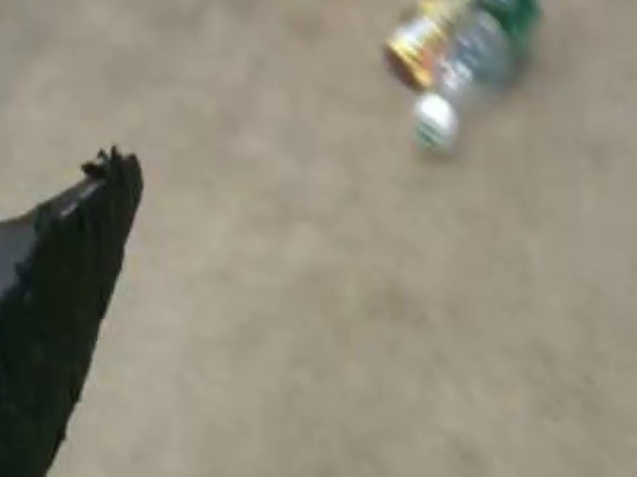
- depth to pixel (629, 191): 496 millimeters
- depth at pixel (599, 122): 543 millimeters
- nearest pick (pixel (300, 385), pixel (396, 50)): pixel (300, 385)
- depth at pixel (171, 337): 507 millimeters
